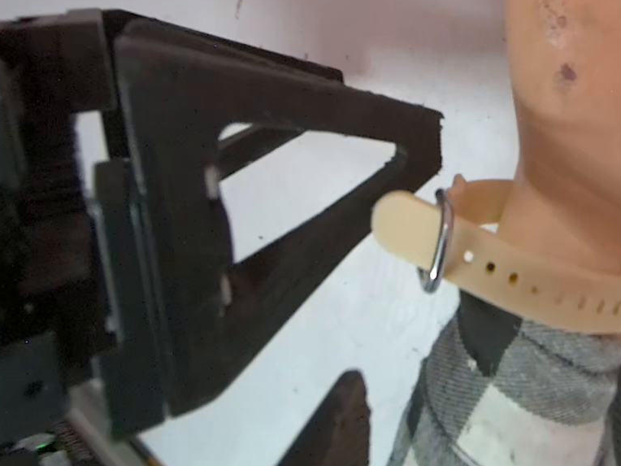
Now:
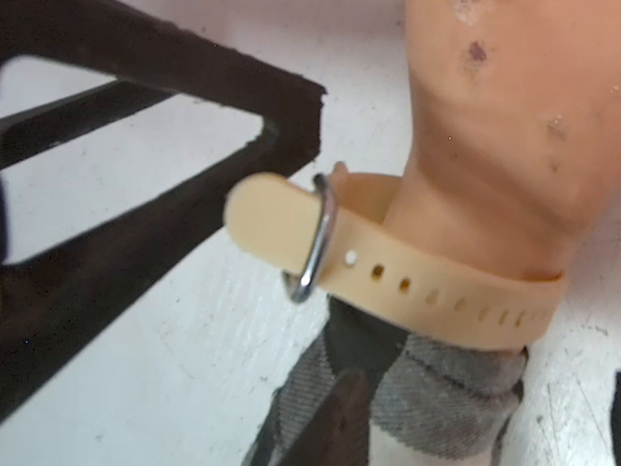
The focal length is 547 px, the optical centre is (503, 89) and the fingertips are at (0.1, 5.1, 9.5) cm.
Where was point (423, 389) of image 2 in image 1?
[538, 365]
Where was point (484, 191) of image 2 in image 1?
[582, 195]
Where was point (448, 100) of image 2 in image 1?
[545, 117]
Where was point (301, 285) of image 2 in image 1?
[431, 279]
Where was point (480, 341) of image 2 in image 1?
[582, 326]
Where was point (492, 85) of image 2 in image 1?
[582, 101]
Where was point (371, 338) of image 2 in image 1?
[493, 321]
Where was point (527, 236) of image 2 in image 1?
out of view
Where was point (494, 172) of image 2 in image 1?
[589, 178]
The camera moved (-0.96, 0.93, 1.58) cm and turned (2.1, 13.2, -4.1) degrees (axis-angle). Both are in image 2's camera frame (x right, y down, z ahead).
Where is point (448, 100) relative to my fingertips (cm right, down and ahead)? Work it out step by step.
Match in image 1: (545, 117)
Lens distortion: small
Corrected for the turn = (545, 117) rotated by (-2.1, -13.2, 4.1) degrees = (415, 136)
Parallax in y = 136 - 100 = 36 px
Pixels from centre = 136 - 89 = 47 px
Depth = (focal length * move down - pixels from centre * move ahead) / parallax = (547 * 0.93 - 47 * 1.58) / 36 = (508.71 - 74.26) / 36 = 434.45 / 36 = 12.1 cm
Right of the camera = (x - centre x) * depth / focal length = (448 - 503) * 12.1 / 547 = -1.2 cm
Down from the camera = (y - centre y) * depth / focal length = (100 - 89) * 12.1 / 547 = 0.2 cm
From the fingertips = (right, down, depth) - fingertips = (-1.2, 0.2, 12.1) - (0.1, 5.1, 9.5) = (-1.3, -4.9, 2.6) cm
Between the fingers? no
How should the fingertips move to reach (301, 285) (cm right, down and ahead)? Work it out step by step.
Match in image 1: (431, 279)
Lens distortion: small, but non-square pixels can throw off triangulation
Depth ≈ 10.7 cm
Right of the camera ≈ -3.9 cm
Down from the camera ≈ 3.6 cm
From the fingertips = (right, down, depth) - fingertips = (-3.9, 3.6, 10.7) - (0.1, 5.1, 9.5) = (-4.0, -1.5, 1.2) cm
Between the fingers? no
